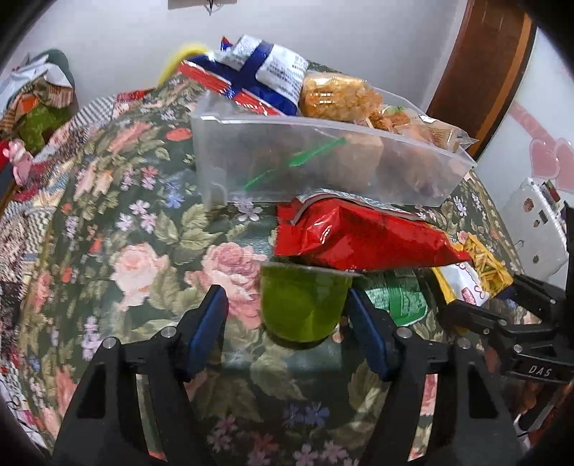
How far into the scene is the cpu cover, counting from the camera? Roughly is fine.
cpu cover not visible

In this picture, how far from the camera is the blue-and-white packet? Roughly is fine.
around 4 inches

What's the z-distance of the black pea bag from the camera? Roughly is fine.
no black pea bag in this image

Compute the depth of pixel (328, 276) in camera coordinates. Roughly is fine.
around 4 inches

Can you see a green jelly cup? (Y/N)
Y

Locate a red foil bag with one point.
(358, 236)

